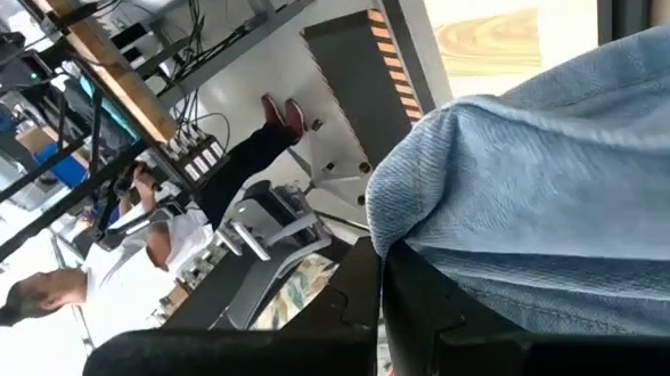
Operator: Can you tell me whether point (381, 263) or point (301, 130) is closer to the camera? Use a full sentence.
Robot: Between point (301, 130) and point (381, 263), the nearer to the camera turns out to be point (381, 263).
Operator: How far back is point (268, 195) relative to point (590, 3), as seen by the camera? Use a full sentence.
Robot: Taking point (590, 3) as the reference, point (268, 195) is farther away by 207.5 cm.
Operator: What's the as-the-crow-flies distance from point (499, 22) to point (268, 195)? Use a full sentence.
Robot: Point (499, 22) and point (268, 195) sit about 210.7 cm from each other.
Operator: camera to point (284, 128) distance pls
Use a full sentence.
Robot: The distance from the camera to point (284, 128) is 269.5 cm.
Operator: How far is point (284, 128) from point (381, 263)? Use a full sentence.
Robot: The distance separating point (284, 128) and point (381, 263) is roughly 267.7 cm.
